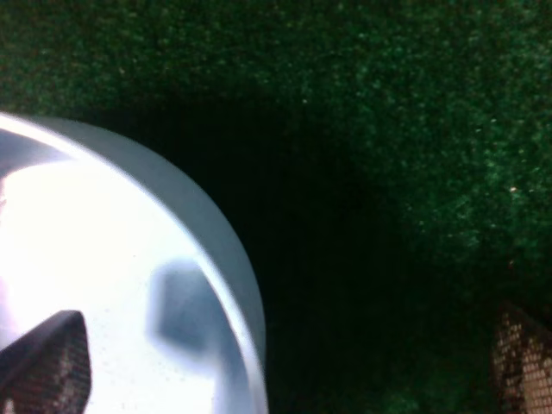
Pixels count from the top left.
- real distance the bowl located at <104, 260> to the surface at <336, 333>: 6.8 cm
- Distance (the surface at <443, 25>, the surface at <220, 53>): 5.8 cm
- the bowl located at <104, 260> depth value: 14.6 cm
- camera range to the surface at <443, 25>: 13.7 cm
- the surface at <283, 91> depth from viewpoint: 14.0 cm
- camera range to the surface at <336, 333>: 15.2 cm
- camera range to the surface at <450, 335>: 15.0 cm
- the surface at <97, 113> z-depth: 14.3 cm
